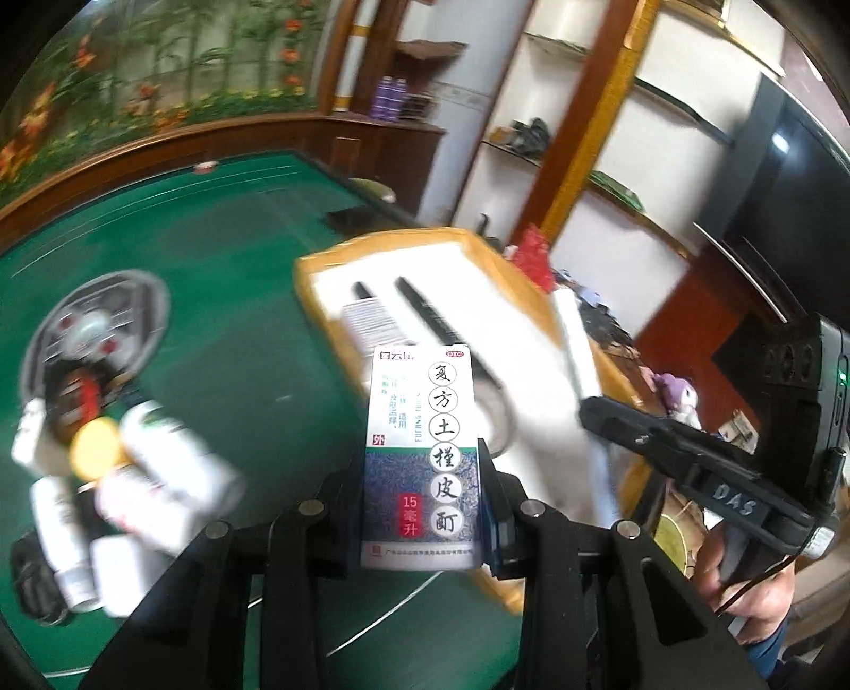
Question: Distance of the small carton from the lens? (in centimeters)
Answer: 9.3 cm

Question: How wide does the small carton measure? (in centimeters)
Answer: 3.4 cm

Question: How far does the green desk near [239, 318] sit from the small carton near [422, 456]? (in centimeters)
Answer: 23.1 cm

